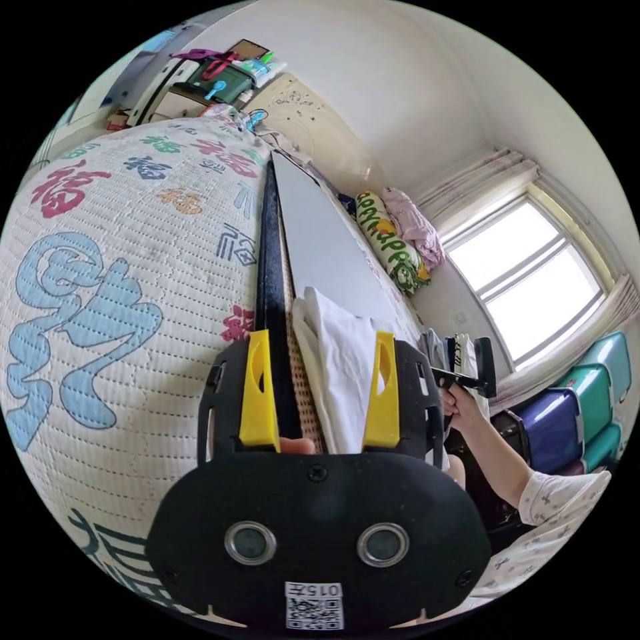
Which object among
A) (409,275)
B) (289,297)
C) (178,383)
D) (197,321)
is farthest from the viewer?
(409,275)

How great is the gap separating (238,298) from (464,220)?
9.775 ft

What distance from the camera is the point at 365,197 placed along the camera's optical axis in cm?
202.2

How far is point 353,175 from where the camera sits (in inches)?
80.14

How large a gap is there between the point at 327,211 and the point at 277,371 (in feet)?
3.37

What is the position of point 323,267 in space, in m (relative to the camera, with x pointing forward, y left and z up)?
(0.475, 0.002, 0.157)

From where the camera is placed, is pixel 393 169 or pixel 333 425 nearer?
pixel 333 425

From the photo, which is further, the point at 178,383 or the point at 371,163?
the point at 371,163

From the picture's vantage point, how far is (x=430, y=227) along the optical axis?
5.592 ft

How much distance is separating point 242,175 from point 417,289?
229.7cm

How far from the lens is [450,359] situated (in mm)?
985

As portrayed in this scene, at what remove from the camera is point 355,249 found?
899 millimetres

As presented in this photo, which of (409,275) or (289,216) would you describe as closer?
(289,216)

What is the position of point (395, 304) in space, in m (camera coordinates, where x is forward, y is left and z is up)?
(1.149, -0.459, 0.148)

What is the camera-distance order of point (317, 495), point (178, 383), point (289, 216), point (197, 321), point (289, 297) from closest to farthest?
point (317, 495) → point (178, 383) → point (197, 321) → point (289, 297) → point (289, 216)

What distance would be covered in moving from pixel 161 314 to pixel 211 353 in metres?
0.07

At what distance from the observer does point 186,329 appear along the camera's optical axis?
0.17 meters

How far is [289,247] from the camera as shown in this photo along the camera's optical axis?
39.2 cm

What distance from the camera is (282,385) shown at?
0.727 feet

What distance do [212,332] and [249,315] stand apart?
0.208 feet

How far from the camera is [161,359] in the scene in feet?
0.44

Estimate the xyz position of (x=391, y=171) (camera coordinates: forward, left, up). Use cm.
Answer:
(206.7, -98.2, 224.4)

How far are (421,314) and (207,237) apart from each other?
2362 mm
